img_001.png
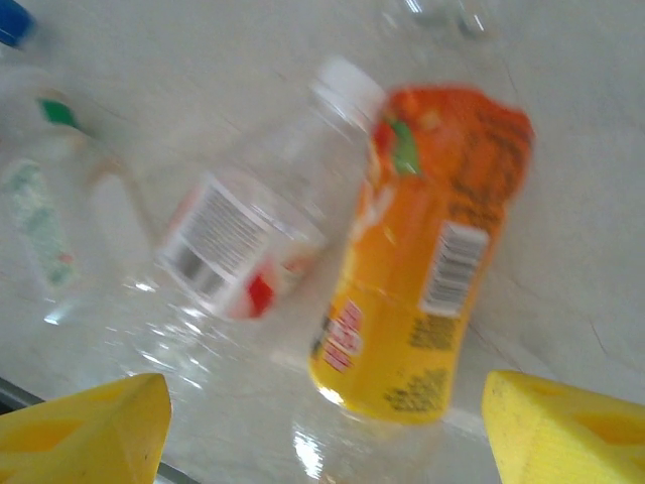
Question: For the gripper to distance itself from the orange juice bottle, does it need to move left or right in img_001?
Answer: Left

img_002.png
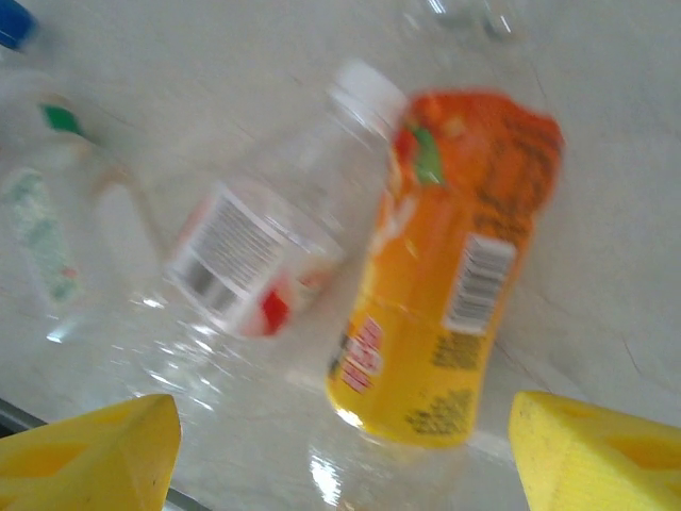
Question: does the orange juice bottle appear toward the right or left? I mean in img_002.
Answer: Right

